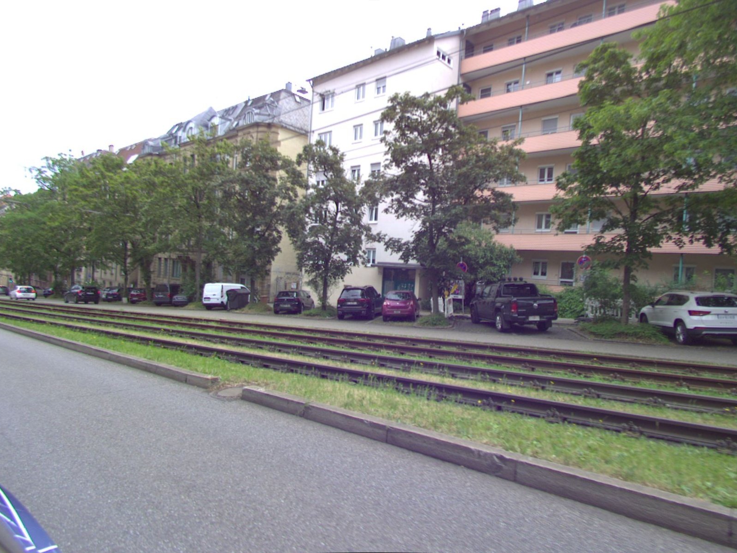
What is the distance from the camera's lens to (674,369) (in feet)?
25.5

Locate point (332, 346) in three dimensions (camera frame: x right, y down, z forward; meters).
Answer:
(-0.85, 1.62, 10.93)

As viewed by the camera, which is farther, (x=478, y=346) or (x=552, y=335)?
(x=552, y=335)

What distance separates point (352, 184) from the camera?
77.6 feet

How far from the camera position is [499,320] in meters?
17.6

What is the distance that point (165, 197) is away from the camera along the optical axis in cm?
3299

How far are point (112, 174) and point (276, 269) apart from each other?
17.1 m

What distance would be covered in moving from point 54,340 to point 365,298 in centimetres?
1350

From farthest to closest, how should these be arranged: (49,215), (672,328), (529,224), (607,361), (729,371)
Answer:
(49,215) > (529,224) > (672,328) > (607,361) > (729,371)

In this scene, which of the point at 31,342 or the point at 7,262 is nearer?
the point at 31,342

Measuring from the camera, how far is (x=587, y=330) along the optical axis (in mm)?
16122

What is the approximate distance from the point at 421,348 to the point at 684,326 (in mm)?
9271

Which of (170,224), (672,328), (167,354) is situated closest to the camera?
(167,354)

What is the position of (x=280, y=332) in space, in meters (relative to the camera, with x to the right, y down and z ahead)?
(-2.79, 1.72, 14.72)

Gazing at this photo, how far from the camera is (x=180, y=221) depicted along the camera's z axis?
3163 centimetres

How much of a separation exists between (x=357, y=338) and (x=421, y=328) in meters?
5.83

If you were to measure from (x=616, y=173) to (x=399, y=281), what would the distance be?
1647cm

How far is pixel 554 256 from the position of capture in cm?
2660

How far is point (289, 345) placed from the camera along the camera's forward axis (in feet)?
33.4

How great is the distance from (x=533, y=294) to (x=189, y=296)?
2536 centimetres

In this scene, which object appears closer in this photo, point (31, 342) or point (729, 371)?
point (729, 371)

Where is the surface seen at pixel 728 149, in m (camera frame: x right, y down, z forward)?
(7.93, -2.72, 9.96)

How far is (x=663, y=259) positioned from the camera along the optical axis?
2297 centimetres
